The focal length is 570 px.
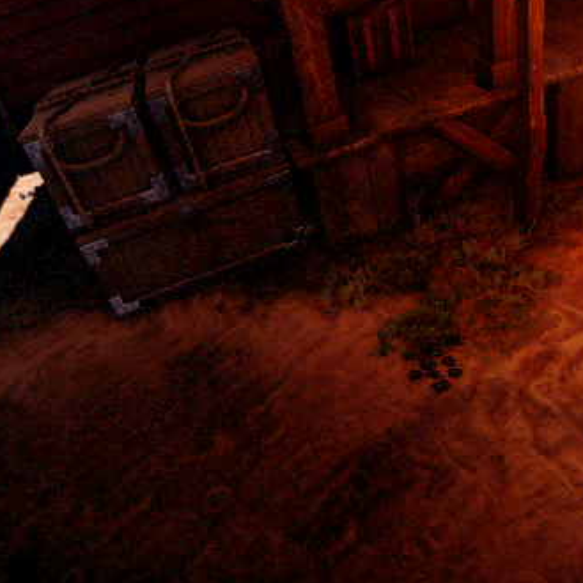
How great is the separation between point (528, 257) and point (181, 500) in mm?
3350

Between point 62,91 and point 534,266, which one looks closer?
point 534,266

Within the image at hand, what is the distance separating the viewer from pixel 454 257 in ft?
16.4

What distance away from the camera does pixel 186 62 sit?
5.40m

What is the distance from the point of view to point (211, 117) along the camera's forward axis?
514 centimetres

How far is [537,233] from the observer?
16.1 ft

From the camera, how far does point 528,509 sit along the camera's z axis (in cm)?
286

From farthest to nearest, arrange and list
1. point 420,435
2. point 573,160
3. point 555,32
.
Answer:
point 555,32 > point 573,160 > point 420,435

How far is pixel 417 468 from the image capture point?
10.7 ft

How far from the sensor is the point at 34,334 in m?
5.89

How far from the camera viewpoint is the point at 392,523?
3002mm

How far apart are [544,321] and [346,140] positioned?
230 cm

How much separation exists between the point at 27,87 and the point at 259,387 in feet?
16.7

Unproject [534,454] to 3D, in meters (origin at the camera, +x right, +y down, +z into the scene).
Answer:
(1.38, 0.94, 3.12)

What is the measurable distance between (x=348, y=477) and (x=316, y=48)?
3374 mm

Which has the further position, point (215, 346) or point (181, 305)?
point (181, 305)

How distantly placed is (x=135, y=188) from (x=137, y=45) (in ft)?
8.93

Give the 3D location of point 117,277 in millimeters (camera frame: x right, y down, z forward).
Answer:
(-1649, -94, 5461)

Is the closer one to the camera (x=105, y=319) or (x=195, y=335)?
(x=195, y=335)

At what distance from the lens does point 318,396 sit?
13.2ft

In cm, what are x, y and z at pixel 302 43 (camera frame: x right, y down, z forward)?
(8, -190, 479)

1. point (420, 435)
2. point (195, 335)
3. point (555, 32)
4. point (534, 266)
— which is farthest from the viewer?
point (555, 32)

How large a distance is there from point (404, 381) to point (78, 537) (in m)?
2.41
